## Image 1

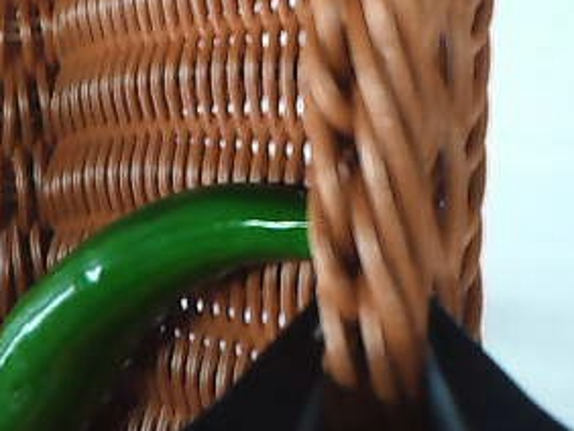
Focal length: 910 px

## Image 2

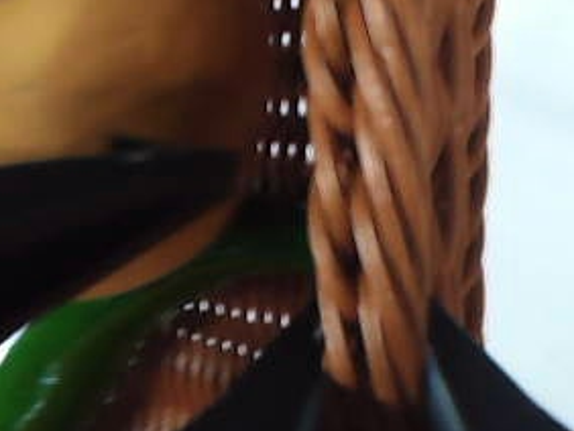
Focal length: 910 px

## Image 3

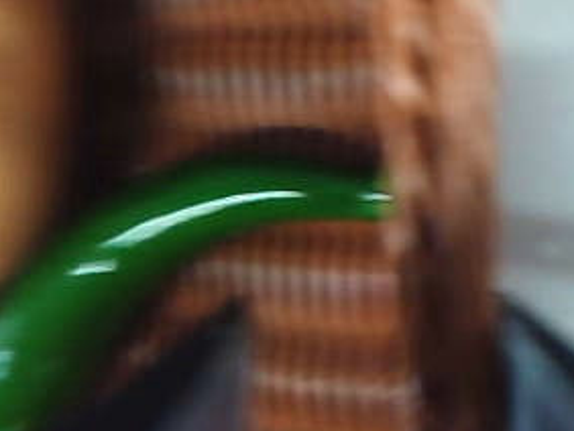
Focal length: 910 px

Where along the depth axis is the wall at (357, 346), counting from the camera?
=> 19.0 centimeters
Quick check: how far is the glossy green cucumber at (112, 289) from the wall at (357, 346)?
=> 5.2 centimeters
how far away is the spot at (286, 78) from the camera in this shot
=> 19.5 centimeters
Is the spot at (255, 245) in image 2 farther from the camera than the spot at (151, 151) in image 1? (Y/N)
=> N
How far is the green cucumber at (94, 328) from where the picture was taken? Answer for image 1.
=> 18.8 centimeters
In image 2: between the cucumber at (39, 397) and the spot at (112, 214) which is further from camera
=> the cucumber at (39, 397)
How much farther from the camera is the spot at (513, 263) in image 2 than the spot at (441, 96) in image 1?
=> 21.5 centimeters
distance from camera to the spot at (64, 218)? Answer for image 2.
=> 12.5 centimeters
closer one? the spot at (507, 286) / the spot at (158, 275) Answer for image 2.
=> the spot at (158, 275)
